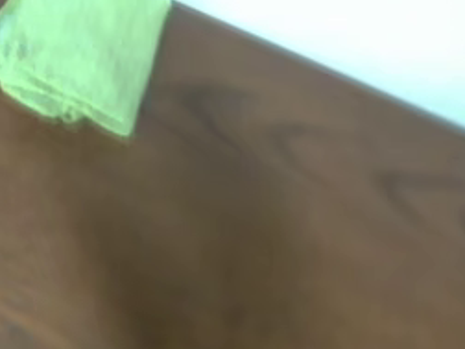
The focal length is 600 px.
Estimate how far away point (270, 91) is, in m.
0.559
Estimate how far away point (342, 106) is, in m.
0.574
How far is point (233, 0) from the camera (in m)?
0.576
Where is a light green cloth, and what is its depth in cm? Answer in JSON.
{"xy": [71, 37], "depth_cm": 47.5}
